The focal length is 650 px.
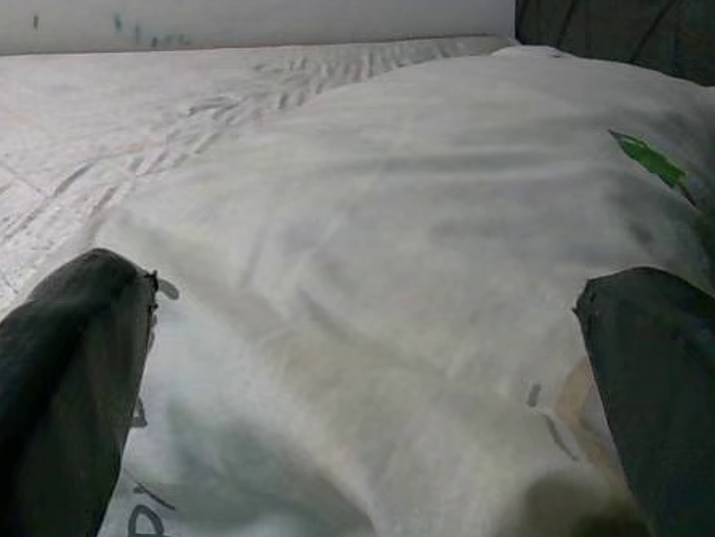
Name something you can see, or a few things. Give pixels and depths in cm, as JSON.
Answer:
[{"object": "pillow", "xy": [414, 361], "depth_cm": 20.4}]

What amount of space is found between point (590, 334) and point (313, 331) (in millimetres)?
120

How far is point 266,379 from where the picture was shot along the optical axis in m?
0.199

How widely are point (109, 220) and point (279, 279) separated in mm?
127

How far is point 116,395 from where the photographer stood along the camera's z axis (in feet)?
0.282

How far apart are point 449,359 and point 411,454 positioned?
43 mm

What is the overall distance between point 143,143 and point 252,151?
54.2 cm

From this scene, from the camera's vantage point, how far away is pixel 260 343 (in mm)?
210

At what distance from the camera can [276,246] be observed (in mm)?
254

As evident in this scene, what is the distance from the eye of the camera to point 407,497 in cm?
16.3

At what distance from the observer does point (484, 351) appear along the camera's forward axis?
0.690 feet

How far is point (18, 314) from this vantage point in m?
0.073

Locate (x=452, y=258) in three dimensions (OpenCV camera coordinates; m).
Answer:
(0.036, -0.003, 0.249)

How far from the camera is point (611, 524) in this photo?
0.161 m

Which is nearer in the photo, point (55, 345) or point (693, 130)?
point (55, 345)

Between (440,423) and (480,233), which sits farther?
(480,233)

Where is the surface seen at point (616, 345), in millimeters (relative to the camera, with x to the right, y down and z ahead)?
(37, 11, 96)
